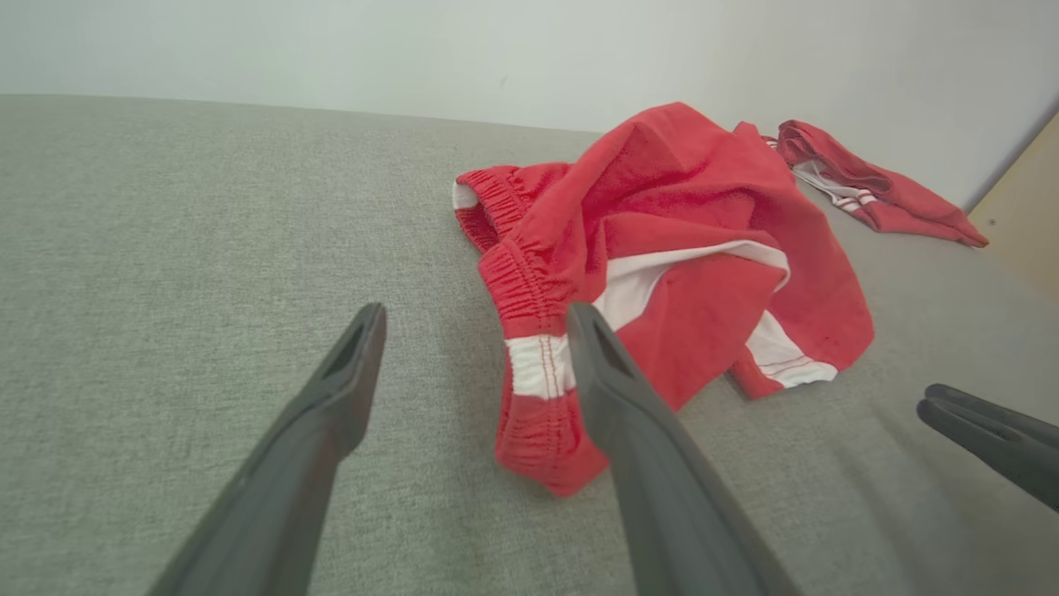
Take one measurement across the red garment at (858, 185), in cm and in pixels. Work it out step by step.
Real size ~ 20.7 cm
Edge pixels: (778, 141), (961, 243)
Size in pixels = sqrt((961 - 778)**2 + (243 - 141)**2) = 210 px
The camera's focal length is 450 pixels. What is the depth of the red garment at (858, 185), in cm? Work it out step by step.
Distance = focal length * real size / size in pixels = 450 * 20.7 / 210 = 44.4 cm
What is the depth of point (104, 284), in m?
0.184
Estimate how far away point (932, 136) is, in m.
0.861
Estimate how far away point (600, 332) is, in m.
0.096
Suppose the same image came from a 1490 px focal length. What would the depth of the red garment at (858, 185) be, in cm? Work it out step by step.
Distance = focal length * real size / size in pixels = 1490 * 20.7 / 210 = 146.9 cm
